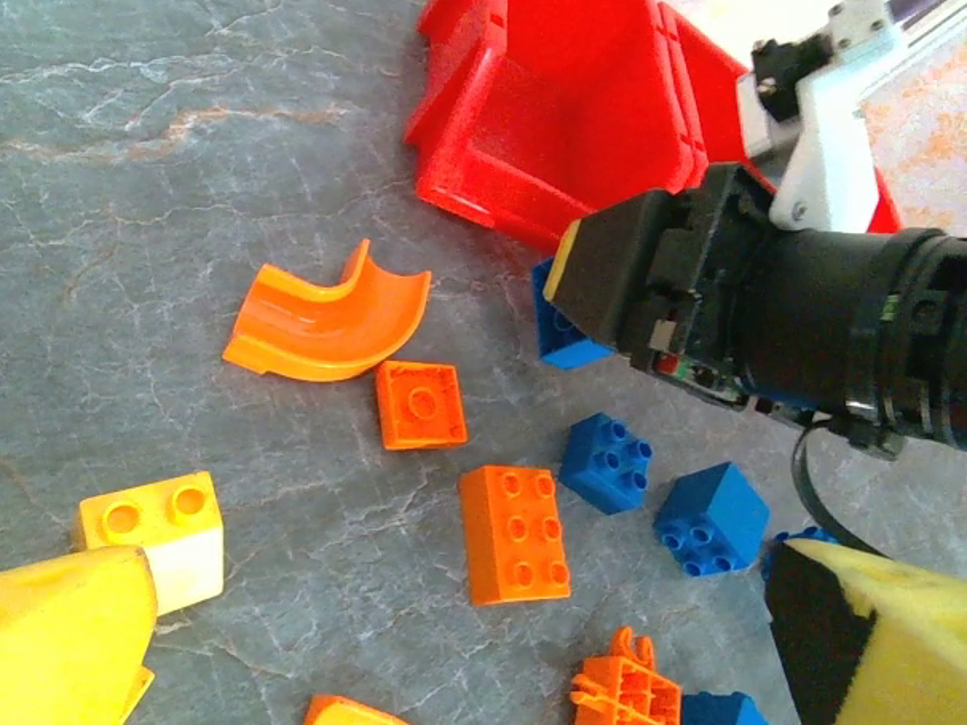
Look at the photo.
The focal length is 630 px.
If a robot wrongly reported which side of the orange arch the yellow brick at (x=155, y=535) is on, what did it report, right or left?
right

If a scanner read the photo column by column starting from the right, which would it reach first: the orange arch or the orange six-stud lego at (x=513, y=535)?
the orange six-stud lego

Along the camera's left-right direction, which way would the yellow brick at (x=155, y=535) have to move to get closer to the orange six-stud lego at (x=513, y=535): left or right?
right

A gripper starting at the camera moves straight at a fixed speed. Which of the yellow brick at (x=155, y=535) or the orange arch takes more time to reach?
the orange arch

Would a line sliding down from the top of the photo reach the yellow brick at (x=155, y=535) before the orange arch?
no

